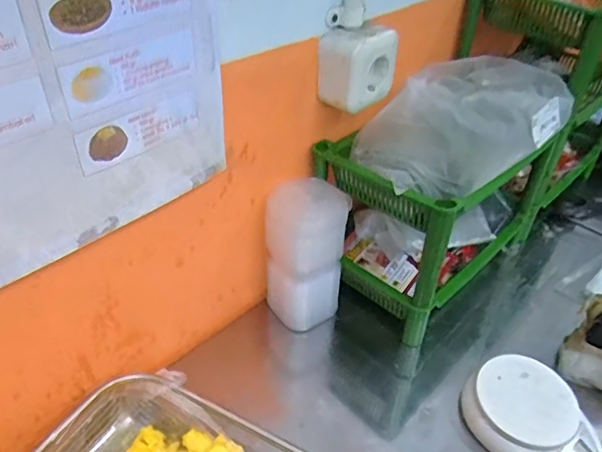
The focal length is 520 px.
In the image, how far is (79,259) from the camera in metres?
0.459

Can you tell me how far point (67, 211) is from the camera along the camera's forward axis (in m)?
0.424

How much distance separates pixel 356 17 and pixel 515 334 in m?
0.449

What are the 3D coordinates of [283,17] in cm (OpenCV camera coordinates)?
(-2.0, -23.6, 59.4)

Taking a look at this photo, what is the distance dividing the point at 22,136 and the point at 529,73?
58.3 cm

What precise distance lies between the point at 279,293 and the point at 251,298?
0.181 feet

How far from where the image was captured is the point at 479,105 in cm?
59.4

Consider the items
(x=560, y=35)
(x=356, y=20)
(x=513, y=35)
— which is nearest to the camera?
(x=356, y=20)

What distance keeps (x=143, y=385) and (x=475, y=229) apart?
491 millimetres

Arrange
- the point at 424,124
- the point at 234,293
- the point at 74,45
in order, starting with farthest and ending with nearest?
the point at 234,293, the point at 424,124, the point at 74,45

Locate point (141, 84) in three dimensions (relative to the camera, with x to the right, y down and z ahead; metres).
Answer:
(-0.129, -0.114, 0.425)

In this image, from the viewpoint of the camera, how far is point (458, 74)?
710 millimetres

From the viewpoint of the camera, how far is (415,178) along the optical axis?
0.577 m

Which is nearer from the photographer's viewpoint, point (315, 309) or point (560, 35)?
point (315, 309)

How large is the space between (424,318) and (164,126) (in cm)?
37.7

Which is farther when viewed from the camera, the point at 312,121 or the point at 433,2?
the point at 433,2

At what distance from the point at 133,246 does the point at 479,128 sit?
367 mm

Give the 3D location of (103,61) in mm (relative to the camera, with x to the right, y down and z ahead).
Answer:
(-147, -122, 389)

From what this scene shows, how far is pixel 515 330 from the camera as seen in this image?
2.288 ft

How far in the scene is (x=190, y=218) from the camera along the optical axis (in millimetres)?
541

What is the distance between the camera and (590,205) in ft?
2.897

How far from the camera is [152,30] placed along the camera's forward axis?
1.336 ft

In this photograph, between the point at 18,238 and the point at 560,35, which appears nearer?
the point at 18,238
